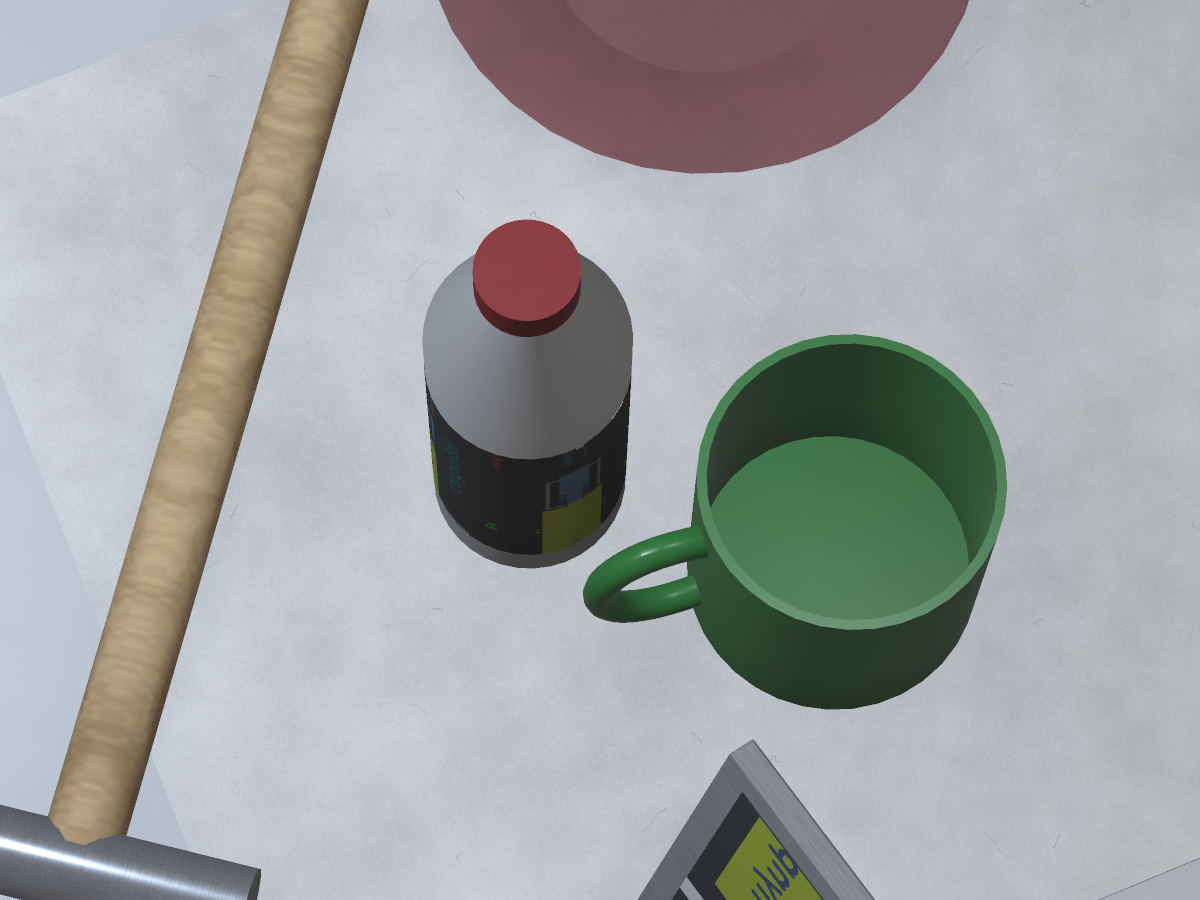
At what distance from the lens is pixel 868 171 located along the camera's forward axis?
1.37 metres

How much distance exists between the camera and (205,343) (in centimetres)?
131.9

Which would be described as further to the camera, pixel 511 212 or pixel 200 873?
pixel 511 212

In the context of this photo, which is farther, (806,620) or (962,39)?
(962,39)

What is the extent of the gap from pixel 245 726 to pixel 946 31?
0.32 m

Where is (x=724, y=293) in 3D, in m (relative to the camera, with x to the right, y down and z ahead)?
(0.040, -0.050, 1.352)

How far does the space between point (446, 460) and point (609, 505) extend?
0.07m

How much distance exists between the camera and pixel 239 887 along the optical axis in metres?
1.26

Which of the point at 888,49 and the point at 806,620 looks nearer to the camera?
the point at 806,620

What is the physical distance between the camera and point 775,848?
43.49 inches

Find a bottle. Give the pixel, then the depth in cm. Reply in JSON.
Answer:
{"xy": [528, 397], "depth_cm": 118.8}

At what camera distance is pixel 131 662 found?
128.4 cm

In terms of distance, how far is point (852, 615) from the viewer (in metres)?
1.31

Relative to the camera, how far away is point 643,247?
135.7 centimetres

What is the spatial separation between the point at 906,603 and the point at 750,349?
9.8cm

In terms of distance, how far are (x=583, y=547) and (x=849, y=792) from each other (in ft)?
0.37

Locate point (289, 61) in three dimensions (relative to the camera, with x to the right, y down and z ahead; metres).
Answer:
(-0.100, -0.125, 1.349)

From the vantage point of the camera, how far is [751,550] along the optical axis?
1320mm
